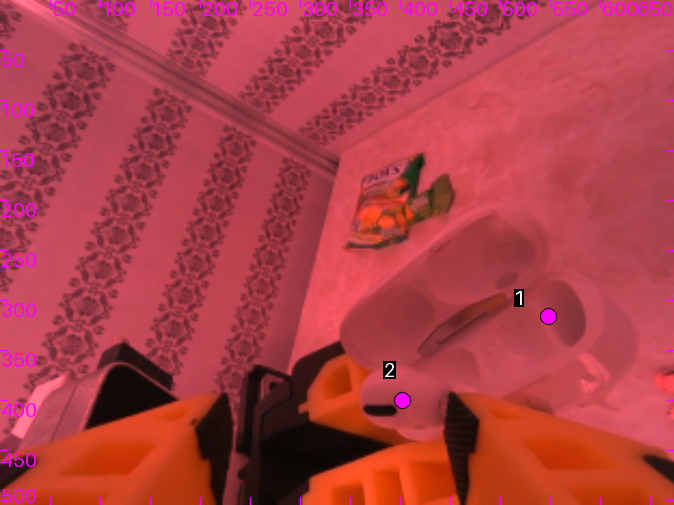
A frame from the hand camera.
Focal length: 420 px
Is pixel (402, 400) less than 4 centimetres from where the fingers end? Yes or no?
Yes
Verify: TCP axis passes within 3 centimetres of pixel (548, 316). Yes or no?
No
